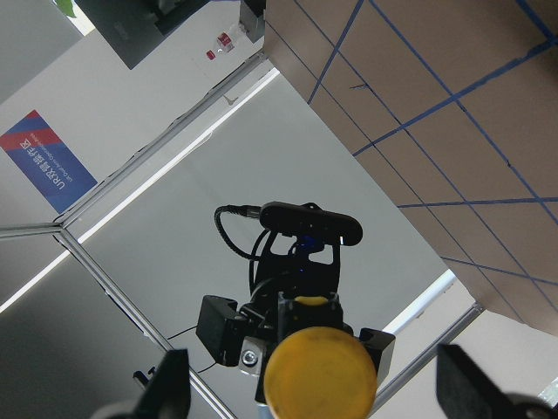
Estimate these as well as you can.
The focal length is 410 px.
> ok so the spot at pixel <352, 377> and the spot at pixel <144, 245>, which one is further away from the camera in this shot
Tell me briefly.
The spot at pixel <144, 245> is farther.
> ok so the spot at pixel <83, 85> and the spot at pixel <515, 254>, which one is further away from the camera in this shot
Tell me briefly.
The spot at pixel <83, 85> is farther.
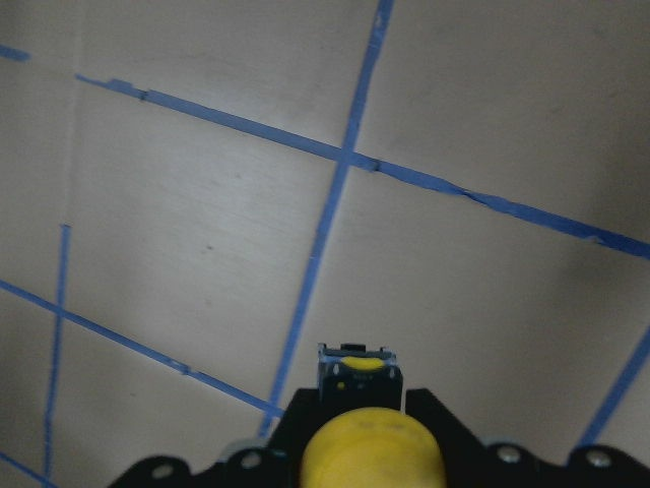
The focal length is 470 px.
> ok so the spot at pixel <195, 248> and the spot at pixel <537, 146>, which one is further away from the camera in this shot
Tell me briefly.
The spot at pixel <195, 248> is farther.
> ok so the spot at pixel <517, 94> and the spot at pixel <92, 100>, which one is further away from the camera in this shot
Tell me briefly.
The spot at pixel <92, 100> is farther.
